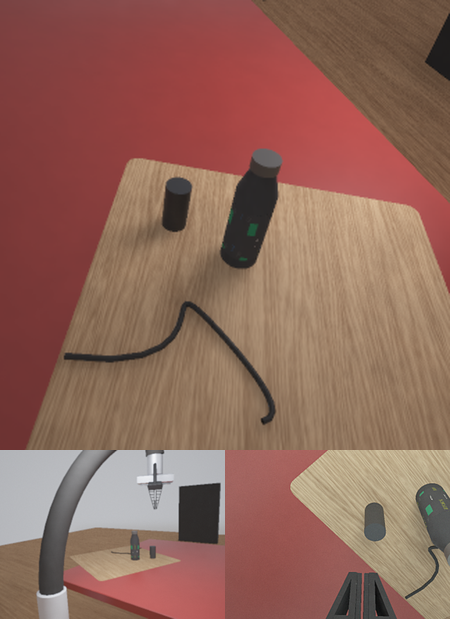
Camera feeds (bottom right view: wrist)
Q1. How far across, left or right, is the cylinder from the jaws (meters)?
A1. Right 0.012 metres.

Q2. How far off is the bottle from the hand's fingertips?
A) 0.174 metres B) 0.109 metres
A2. A

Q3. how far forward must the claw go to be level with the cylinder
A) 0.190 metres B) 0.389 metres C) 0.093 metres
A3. A

